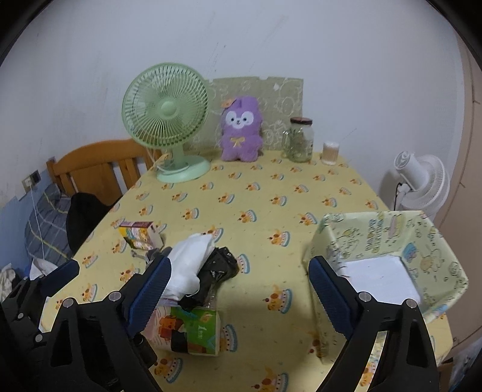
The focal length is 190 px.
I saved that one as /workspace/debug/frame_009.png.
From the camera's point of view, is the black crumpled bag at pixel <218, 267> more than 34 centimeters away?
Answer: no
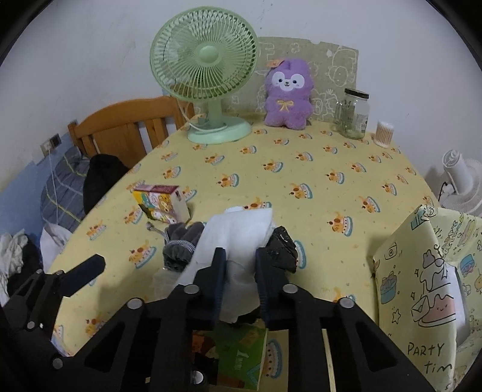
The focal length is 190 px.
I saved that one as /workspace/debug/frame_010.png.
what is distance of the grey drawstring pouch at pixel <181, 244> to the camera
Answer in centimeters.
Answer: 17.0 centimeters
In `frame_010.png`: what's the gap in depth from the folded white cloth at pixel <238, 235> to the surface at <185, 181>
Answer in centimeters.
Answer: 17.7 centimeters
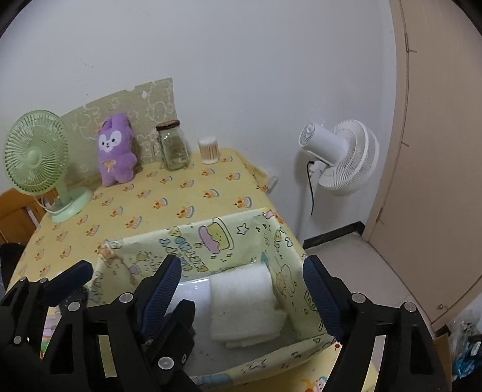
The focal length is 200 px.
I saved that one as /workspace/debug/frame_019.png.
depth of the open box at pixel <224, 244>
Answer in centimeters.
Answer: 21.2 centimeters
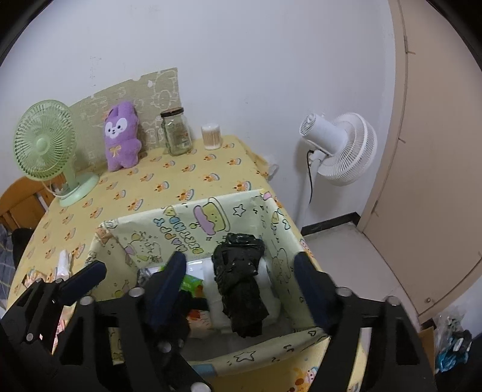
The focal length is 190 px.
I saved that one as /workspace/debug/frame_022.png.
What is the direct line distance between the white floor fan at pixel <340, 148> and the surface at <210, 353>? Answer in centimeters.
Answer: 64.6 centimeters
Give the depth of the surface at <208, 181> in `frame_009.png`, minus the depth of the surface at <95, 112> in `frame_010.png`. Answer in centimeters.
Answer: -15.4 centimeters
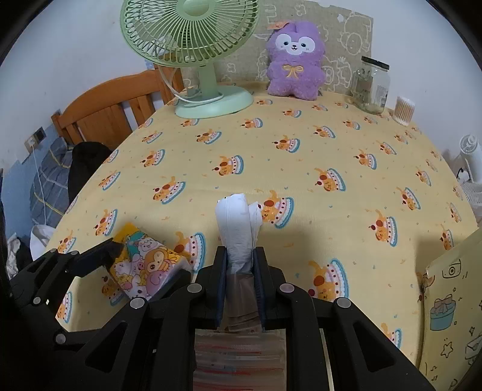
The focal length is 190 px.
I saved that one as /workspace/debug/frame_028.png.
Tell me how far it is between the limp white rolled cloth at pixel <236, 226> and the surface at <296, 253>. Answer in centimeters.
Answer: 5.6 centimeters
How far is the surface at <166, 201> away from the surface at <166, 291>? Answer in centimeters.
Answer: 11.0 centimeters
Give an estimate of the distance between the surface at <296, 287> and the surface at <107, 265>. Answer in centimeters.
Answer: 14.0 centimeters
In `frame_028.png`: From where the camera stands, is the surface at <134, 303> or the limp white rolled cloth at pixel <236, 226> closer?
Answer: the surface at <134, 303>
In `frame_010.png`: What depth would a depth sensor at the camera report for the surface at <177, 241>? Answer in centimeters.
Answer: 17.2 centimeters
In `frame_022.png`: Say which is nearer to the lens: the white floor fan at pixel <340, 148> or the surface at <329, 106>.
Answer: the white floor fan at pixel <340, 148>
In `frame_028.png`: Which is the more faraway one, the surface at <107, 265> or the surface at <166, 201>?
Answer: the surface at <166, 201>
